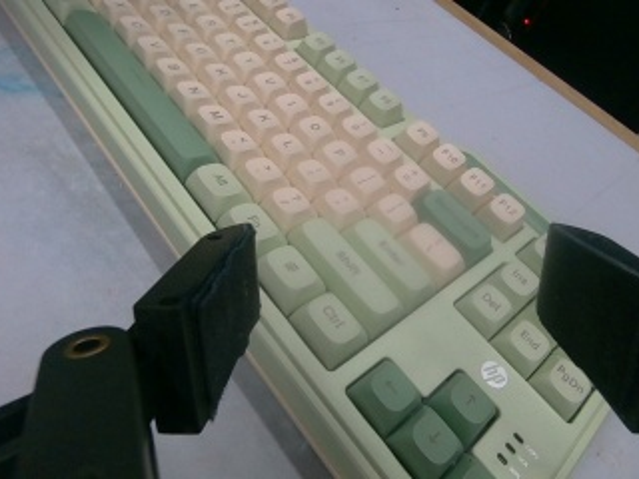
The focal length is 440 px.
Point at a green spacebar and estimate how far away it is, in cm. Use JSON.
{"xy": [184, 150], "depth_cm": 17.2}
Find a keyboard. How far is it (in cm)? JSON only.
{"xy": [254, 132], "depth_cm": 19.4}
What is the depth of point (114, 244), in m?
0.167
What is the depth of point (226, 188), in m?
0.166
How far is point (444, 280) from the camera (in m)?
0.173
